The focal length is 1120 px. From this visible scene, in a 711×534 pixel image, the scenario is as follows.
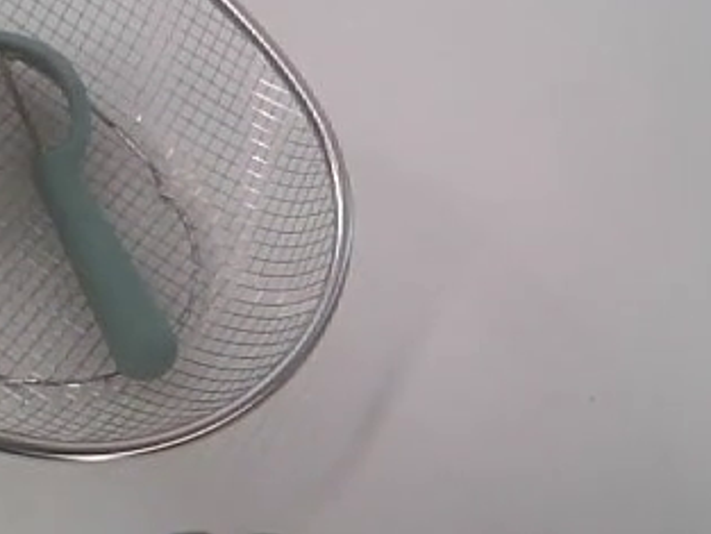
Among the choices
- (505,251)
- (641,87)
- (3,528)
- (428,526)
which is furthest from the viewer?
(641,87)

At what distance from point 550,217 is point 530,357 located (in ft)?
0.231

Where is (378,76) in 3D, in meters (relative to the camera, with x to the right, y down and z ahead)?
(0.010, -0.087, 0.524)

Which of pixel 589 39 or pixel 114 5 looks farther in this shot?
pixel 589 39

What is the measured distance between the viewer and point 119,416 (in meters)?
0.408

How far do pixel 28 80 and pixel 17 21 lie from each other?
0.028 meters

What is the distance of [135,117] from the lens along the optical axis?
0.473m

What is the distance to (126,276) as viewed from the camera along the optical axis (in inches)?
17.02

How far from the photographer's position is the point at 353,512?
1.408 feet

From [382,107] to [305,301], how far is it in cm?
14.3

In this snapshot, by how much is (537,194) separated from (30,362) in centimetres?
23.8

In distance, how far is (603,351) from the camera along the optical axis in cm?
49.0

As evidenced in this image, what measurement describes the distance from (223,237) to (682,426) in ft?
0.673

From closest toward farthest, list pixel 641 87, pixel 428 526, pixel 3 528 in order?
pixel 3 528
pixel 428 526
pixel 641 87

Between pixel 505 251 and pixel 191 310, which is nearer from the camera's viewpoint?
pixel 191 310

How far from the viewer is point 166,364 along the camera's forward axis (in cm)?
42.0

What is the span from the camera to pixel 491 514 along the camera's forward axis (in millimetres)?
444

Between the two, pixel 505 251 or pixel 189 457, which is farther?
pixel 505 251

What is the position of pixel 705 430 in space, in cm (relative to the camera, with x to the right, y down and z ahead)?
(14.3, 6.8, 48.6)

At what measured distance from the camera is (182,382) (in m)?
0.425

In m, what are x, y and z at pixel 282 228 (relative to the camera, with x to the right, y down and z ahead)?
(-0.028, -0.015, 0.436)

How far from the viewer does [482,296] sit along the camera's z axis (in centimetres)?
48.7

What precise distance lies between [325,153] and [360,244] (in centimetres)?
7.0
